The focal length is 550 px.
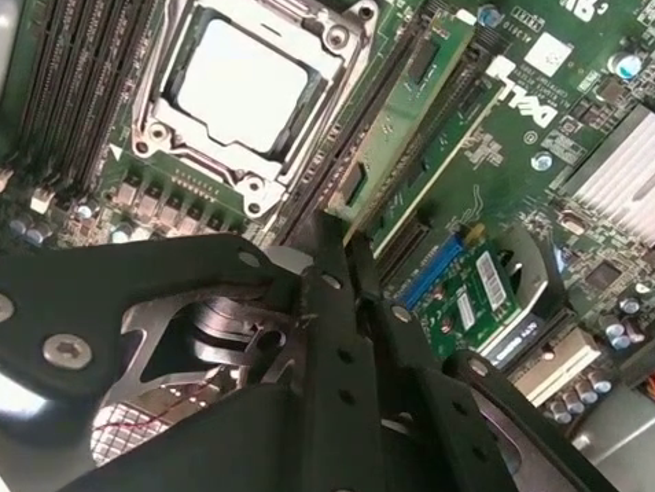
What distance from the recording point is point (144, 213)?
248 mm

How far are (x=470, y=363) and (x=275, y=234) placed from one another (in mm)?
146

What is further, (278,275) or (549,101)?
(549,101)

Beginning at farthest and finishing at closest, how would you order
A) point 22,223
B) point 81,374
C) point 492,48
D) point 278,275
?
point 22,223, point 492,48, point 278,275, point 81,374

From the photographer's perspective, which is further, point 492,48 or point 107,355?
point 492,48

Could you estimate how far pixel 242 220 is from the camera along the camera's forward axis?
0.834ft

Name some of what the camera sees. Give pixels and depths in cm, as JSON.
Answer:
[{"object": "CPU socket", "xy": [243, 80], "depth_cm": 21.5}]

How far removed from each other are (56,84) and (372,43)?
0.431ft

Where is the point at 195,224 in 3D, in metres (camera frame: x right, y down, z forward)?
(-0.061, -0.010, 0.250)

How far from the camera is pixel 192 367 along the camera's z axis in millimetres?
107

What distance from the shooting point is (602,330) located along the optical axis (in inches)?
10.64

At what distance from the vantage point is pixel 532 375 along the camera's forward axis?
0.280 meters

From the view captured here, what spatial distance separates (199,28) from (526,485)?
188 millimetres

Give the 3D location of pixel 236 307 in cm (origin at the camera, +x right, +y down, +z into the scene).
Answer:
(-1.9, 1.3, 11.3)

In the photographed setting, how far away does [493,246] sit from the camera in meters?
0.222

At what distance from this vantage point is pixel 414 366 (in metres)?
0.107

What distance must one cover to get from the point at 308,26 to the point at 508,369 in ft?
0.613

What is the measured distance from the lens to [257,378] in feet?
0.369
